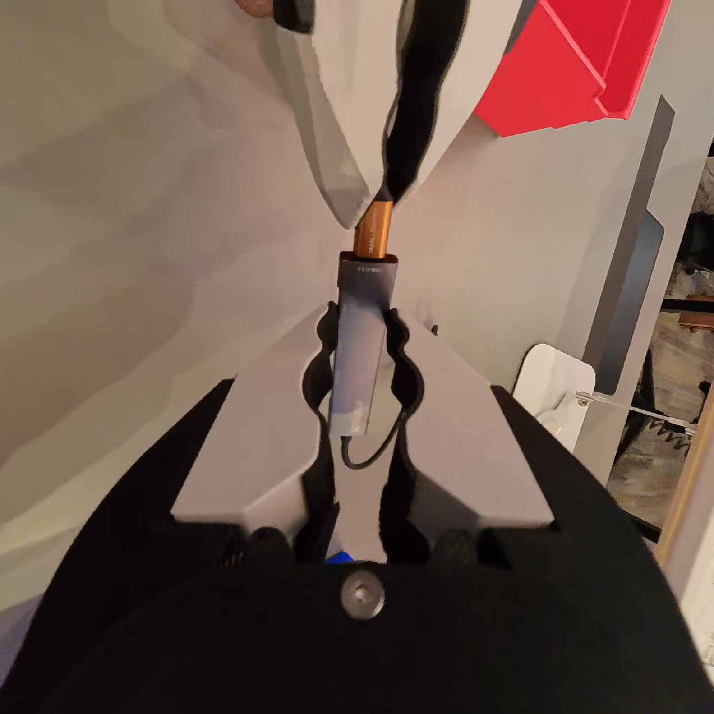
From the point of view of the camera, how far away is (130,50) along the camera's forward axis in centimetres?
18.5

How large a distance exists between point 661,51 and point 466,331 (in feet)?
1.450

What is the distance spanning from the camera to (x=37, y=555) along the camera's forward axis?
0.701 ft

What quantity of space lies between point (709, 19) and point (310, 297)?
686 millimetres

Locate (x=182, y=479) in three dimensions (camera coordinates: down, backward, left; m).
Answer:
(0.023, -0.070, 0.033)

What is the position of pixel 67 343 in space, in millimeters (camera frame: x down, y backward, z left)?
(-8, -199, 157)

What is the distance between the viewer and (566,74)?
0.739 feet

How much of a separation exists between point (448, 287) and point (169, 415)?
248mm

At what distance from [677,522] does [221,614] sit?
0.393 metres

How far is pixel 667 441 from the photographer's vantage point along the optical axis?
8.348 feet

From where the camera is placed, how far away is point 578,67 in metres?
0.216

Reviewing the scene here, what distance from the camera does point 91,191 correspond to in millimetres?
190

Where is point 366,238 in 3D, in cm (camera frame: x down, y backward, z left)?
(-4.3, -13.0, -0.4)

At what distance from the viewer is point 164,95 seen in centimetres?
19.6

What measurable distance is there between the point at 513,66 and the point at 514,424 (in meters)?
0.270

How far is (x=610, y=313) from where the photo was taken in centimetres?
49.0

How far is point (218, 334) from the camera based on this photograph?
0.783 feet

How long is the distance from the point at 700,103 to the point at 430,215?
530 millimetres
